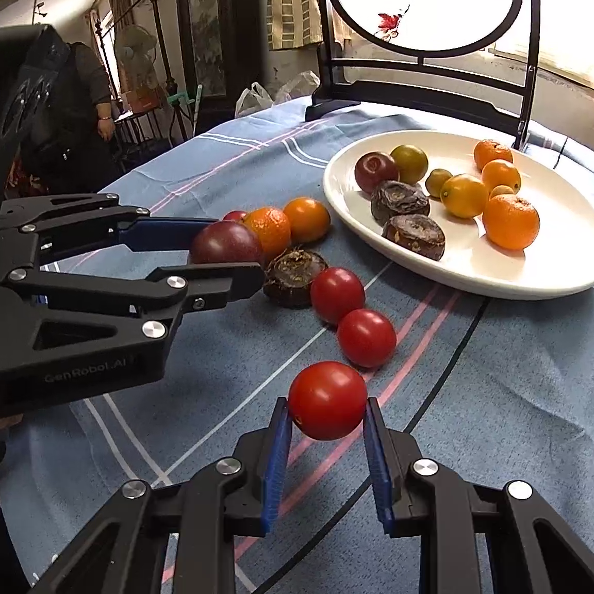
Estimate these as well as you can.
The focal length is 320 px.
Q1. Identify the one closer to the camera: the red tomato at pixel [327, 395] or the white plate at pixel [571, 253]. Answer in JSON.
A1. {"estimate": "red tomato"}

Q2. I need the width of the red tomato at pixel [327, 395]. Report lengths in inches. Answer in JSON.
A2. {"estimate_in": 1.1}

Q3. Let me know the depth of the brownish round fruit at pixel [439, 177]. Report lengths in inches. Answer in JSON.
A3. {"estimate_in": 9.2}

